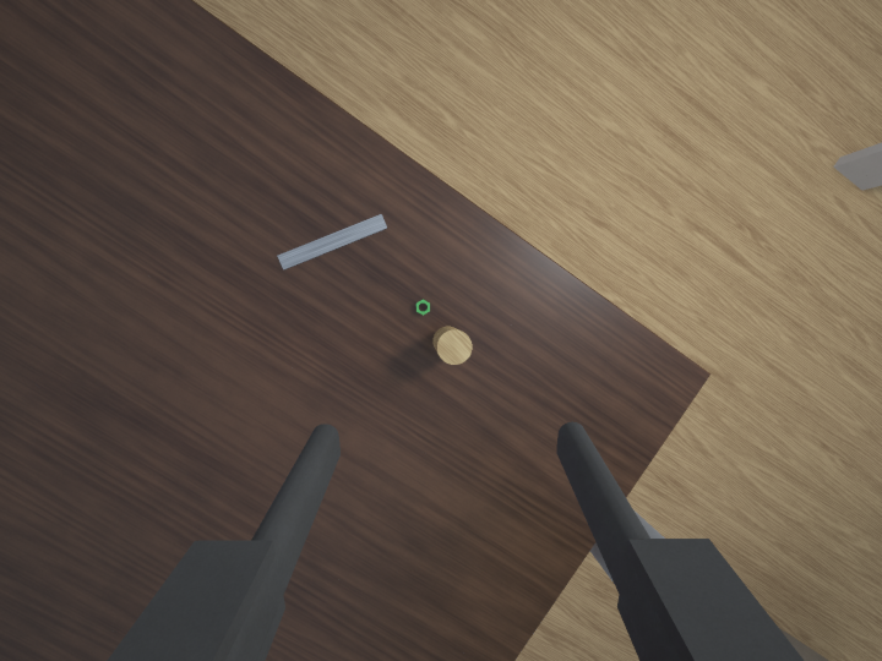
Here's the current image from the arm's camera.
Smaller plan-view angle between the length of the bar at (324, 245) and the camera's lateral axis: 23 deg
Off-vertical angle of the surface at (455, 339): 90 deg
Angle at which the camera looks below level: 85 deg
